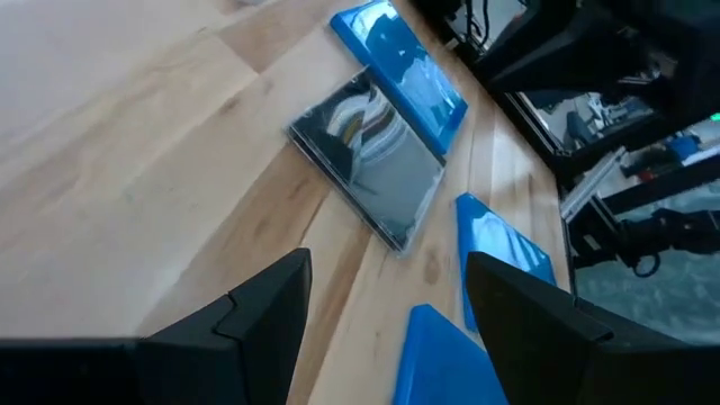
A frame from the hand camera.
**Question:** Camera-wise, pixel column 84, row 118 or pixel column 0, row 198, which is closer?
**Answer:** pixel column 0, row 198

**Question:** Along the optical axis, what's the offset from pixel column 110, row 158 to pixel column 207, row 179? Answer in cm. Round it. Leave out the unit.
**Answer:** 3

**Question:** Tell me the distance from the viewpoint to pixel column 496, row 144. Answer in cm. Round it. Leave out the unit.
**Answer:** 54

**Question:** Could you check which is nearer to the camera, pixel column 224, row 264 or pixel column 423, row 154?
**Answer:** pixel column 224, row 264

**Question:** How much distance lies between pixel column 84, row 118 and pixel column 0, row 198, point to point? Answer in cm. Round it. Leave out the unit.
**Answer:** 5

**Question:** Estimate, in the real 3D scene, the distance from pixel column 110, row 158 to pixel column 496, row 144. Answer in cm. Round it. Leave out the unit.
**Answer:** 49

